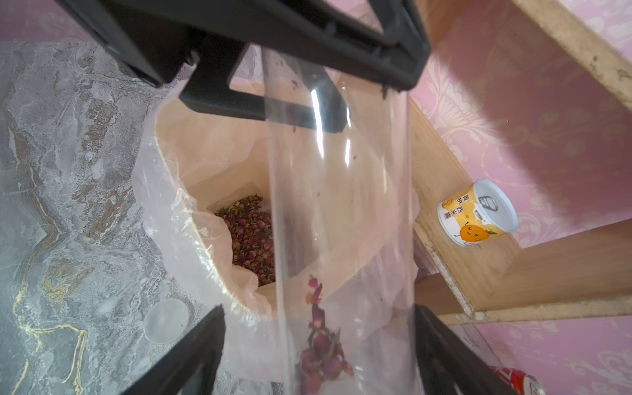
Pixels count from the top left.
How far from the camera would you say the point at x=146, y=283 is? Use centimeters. 33.7cm
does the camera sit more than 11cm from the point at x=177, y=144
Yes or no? yes
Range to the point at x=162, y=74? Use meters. 0.079m
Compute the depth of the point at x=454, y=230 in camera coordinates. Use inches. 12.4in
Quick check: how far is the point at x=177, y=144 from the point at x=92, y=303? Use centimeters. 29.3cm
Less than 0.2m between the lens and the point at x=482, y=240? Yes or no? no
